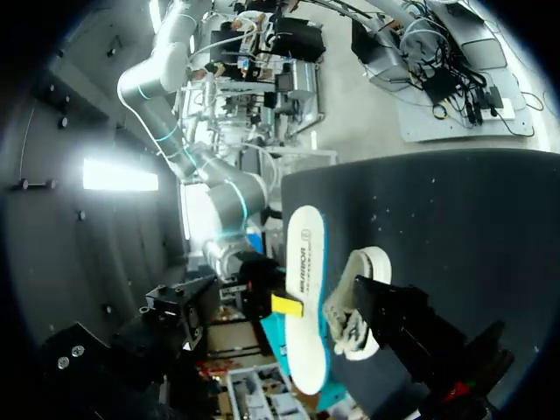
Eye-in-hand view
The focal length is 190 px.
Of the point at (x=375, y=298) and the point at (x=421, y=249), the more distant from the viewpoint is the point at (x=421, y=249).
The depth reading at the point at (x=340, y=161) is 5.0 feet.
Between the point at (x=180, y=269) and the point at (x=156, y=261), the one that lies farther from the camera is the point at (x=180, y=269).
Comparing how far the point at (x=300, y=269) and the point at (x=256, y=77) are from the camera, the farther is the point at (x=256, y=77).
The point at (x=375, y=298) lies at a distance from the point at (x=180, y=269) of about 18.2 feet.
